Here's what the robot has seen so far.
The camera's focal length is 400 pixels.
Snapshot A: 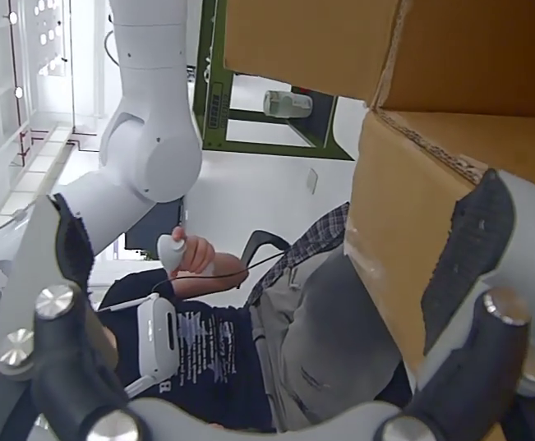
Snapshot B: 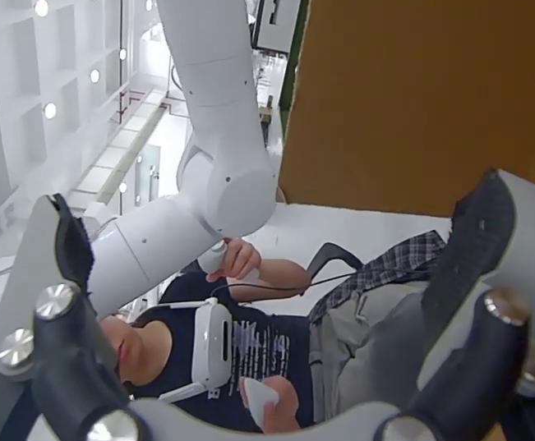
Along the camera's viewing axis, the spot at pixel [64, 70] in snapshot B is 571.4 cm out.
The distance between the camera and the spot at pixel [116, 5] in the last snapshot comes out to 639.9 cm.
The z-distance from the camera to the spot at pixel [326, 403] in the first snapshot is 75.6 cm.
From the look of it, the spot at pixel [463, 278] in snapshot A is 8.8 cm from the camera.
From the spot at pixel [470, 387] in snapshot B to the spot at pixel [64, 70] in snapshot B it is 686.0 cm.
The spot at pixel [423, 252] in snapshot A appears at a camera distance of 21.5 cm.
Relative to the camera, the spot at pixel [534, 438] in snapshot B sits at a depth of 7.6 cm.
